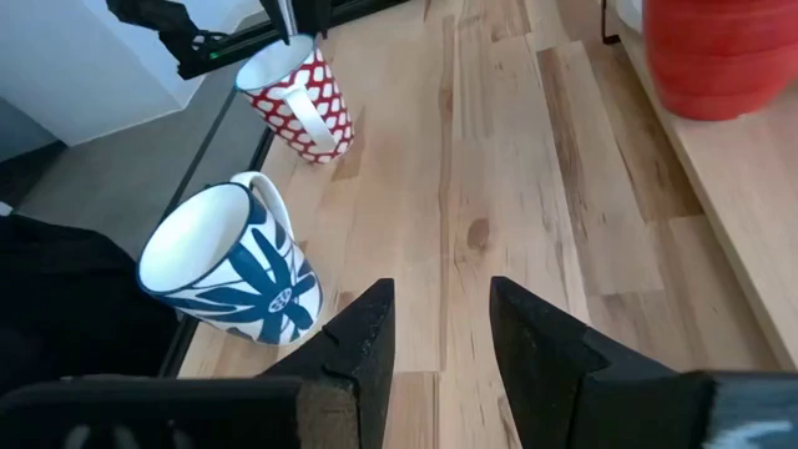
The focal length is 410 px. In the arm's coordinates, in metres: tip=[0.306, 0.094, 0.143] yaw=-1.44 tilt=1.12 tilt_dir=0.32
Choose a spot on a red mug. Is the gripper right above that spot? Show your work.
Red mug: pixel (287, 82)
Spot straight below the gripper: (527, 436)
Error right in the picture ≈ -0.136 m
Error up in the picture ≈ 0.258 m
Picture right, in the arm's axes = (cos(yaw), sin(yaw)) = (cos(-1.44), sin(-1.44)) = (0.130, -0.991)
Picture up, in the arm's axes = (-sin(yaw), cos(yaw)) = (0.991, 0.130)
Move = error right · picture right + error up · picture up = -0.136 · (0.130, -0.991) + 0.258 · (0.991, 0.130) = (0.238, 0.168) m
New position = tip + move = (0.306, 0.094) + (0.238, 0.168) = (0.544, 0.262) m
Distance to move = √(0.238² + 0.168²) = 0.291 m
Lined up (within 0.02 m)? 0.291 ≥ 0.02, so no
